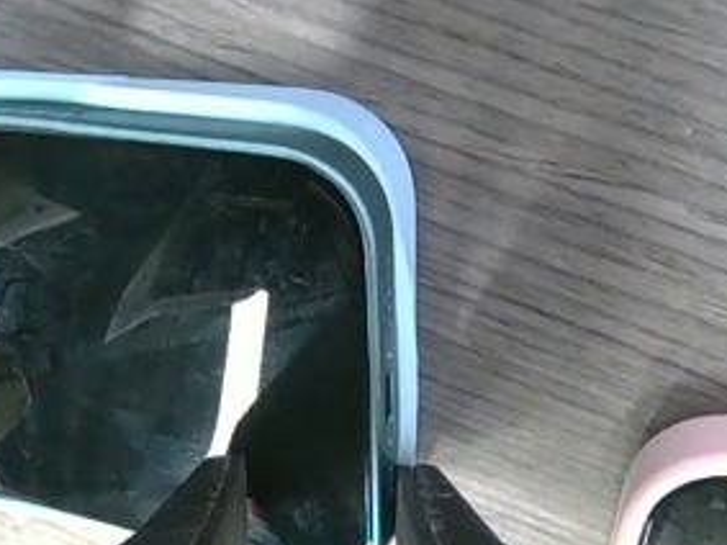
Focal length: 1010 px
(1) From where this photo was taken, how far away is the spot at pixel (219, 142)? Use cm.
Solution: 12.6
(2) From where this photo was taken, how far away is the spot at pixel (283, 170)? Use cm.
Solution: 12.5
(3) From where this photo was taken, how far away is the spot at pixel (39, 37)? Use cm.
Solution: 13.4
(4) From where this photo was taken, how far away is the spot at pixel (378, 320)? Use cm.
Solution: 13.1
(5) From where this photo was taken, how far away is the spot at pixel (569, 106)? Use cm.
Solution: 11.8
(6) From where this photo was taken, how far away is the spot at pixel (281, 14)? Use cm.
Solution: 12.3
